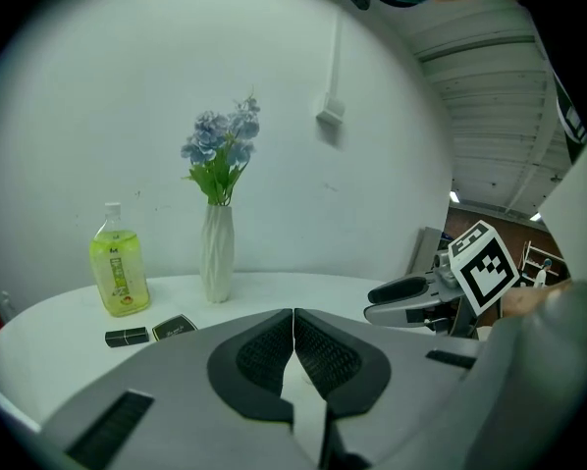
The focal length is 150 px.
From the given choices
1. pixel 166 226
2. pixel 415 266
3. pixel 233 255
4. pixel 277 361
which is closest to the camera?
pixel 277 361

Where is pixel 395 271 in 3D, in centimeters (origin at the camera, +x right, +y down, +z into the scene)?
(72.4, 25.7, 92.2)

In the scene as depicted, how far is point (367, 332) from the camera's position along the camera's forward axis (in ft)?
0.214

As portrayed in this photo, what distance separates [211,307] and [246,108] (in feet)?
1.202

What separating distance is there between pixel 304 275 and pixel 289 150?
0.423 metres

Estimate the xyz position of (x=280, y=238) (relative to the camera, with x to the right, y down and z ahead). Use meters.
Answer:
(-0.044, 0.013, 0.487)

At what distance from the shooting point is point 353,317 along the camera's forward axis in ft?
1.076

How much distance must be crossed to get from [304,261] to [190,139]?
491 mm

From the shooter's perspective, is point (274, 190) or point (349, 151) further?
point (349, 151)

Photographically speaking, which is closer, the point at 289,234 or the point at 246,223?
the point at 246,223

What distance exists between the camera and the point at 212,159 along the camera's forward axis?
0.645 ft

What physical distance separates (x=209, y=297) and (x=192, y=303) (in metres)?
0.041

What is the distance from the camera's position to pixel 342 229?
23.37 inches

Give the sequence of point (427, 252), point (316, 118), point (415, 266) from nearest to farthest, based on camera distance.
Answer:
point (316, 118) < point (427, 252) < point (415, 266)

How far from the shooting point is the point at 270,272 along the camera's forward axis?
1.619 ft

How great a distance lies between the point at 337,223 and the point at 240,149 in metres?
0.454

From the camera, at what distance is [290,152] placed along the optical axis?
0.426 meters

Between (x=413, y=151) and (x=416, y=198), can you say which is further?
(x=416, y=198)

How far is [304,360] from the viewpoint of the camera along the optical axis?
0.273ft

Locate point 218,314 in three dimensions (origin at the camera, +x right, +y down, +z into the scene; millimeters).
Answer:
(-156, 166, 267)

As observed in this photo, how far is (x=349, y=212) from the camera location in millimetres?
590

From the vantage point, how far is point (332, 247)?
595 millimetres

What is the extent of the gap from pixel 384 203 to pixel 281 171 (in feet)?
1.830
